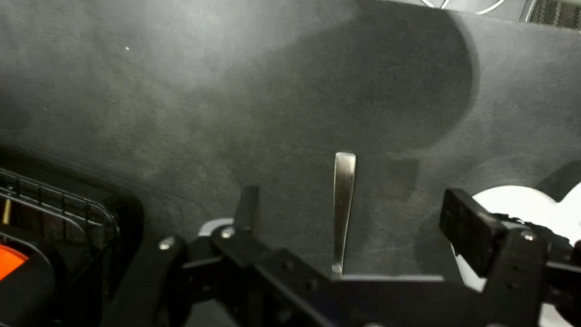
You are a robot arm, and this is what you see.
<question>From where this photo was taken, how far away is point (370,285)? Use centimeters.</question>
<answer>about 9.1 cm</answer>
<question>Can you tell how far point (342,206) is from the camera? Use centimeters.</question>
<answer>about 30.1 cm</answer>
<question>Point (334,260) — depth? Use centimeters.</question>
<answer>about 32.1 cm</answer>
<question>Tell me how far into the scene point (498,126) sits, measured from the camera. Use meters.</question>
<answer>about 0.251 m</answer>
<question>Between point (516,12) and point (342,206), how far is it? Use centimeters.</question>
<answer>about 19.3 cm</answer>
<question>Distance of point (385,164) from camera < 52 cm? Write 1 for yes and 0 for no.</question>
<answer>1</answer>
